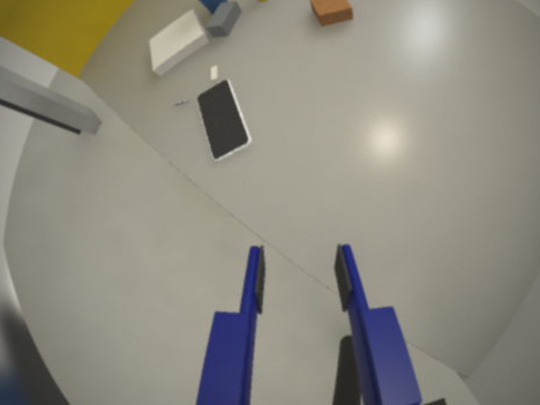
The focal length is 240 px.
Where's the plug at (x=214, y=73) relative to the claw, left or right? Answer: Left.
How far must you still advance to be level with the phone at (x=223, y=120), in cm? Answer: 29.7 cm.
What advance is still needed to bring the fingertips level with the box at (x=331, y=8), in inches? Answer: 14.4 in.
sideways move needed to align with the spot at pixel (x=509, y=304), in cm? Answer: Right: 35.4 cm.
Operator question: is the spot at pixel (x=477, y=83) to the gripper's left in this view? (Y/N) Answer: N.
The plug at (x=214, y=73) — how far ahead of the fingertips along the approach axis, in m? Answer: 0.377 m.
